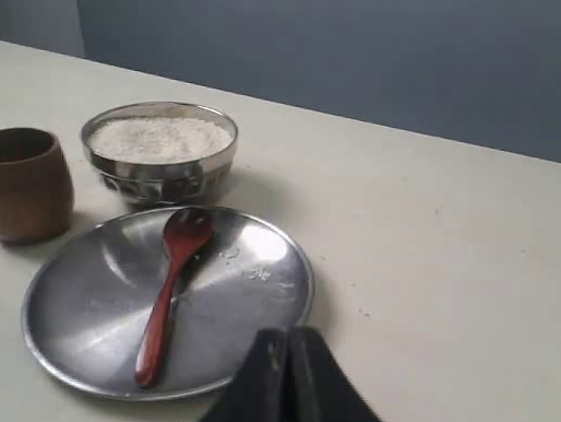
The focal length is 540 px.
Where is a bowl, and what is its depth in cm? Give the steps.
Position in the image: (187, 182)
Opposite edges: (85, 154), (235, 154)
Size in the image = 235 − 85 = 150 px
Physical size ≈ 12.5 cm
Depth = focal length × physical size / size in the image = 540 × 12.5 / 150 = 45.0 cm
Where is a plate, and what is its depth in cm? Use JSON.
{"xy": [247, 283], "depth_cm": 41.1}
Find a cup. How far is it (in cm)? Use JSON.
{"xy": [22, 190], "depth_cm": 40.4}
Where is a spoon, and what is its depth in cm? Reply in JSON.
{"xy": [189, 227], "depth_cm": 44.5}
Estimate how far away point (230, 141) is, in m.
0.50
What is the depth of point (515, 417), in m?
0.33
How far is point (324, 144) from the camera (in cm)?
63.6
